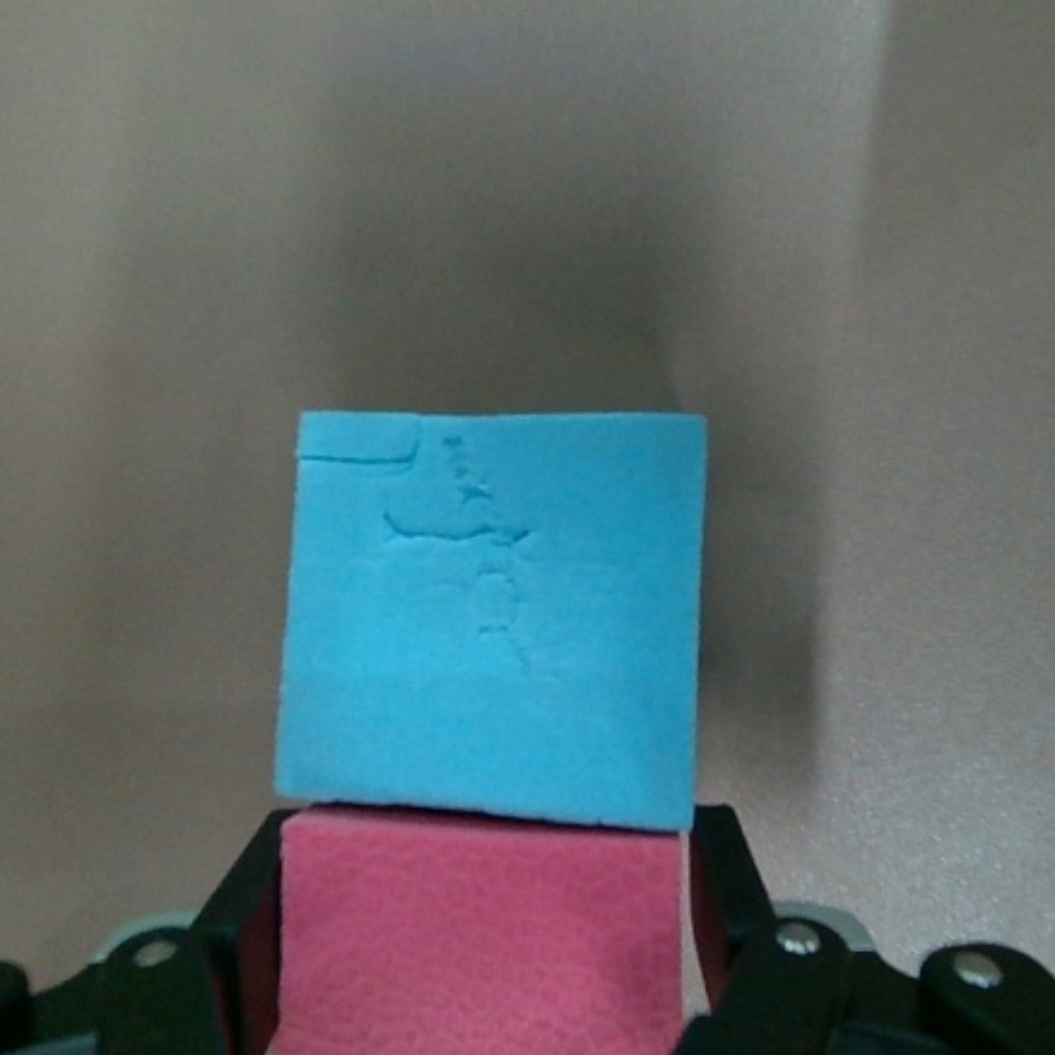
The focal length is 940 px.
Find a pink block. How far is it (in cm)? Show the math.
Position in the image: (454, 945)
Edges: (283, 941), (678, 941)
Size in the image = 678 - 283 = 395 px
Actual size ~ 5.6 cm
Distance = focal length * actual size / size in the image = 940 * 5.6 / 395 = 13.3 cm
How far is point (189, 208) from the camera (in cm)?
21.4
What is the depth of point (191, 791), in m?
0.198
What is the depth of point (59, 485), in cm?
21.1
